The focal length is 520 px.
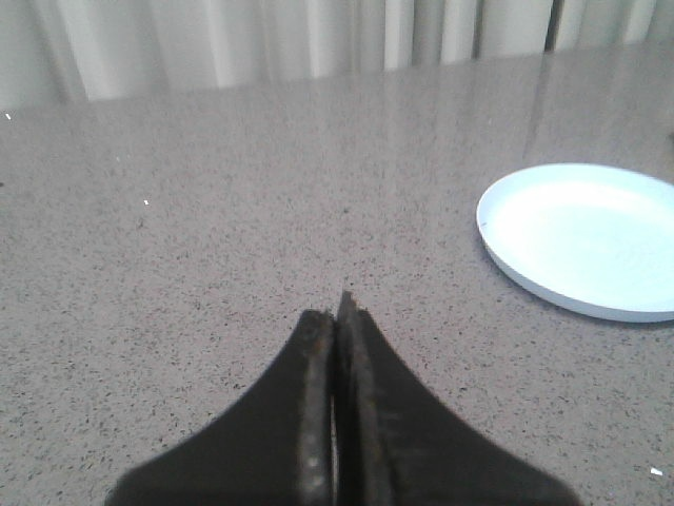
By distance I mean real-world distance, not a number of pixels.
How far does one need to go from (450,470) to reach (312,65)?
2.382ft

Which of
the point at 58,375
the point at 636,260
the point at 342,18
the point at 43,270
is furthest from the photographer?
the point at 342,18

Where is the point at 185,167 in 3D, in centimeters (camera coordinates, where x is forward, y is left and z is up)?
(54.6, 16.0, 6.6)

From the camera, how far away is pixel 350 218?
45.3 cm

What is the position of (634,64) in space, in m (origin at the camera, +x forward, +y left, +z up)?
(0.720, -0.410, 0.227)

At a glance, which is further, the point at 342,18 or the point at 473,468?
the point at 342,18

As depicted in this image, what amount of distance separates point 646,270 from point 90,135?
590mm

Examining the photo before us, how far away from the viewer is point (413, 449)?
0.219ft

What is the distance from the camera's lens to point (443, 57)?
769 millimetres

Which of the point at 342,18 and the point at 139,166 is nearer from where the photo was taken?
the point at 139,166

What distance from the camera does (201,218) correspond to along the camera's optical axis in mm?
464

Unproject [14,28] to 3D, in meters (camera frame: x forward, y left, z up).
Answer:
(0.657, 0.409, 0.254)

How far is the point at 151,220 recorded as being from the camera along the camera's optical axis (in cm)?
46.5

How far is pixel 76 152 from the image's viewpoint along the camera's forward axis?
586 millimetres

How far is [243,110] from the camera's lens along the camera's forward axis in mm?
662

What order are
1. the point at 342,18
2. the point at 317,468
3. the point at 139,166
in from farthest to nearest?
the point at 342,18 > the point at 139,166 > the point at 317,468

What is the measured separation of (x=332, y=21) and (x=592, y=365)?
22.05 inches

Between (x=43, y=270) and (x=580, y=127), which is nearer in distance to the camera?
(x=43, y=270)

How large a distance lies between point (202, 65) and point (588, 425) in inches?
24.98

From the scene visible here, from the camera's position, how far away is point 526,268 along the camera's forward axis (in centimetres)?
38.1

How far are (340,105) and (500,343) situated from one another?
0.41 m

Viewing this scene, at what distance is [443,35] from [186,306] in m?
0.57

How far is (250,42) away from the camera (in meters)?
0.71
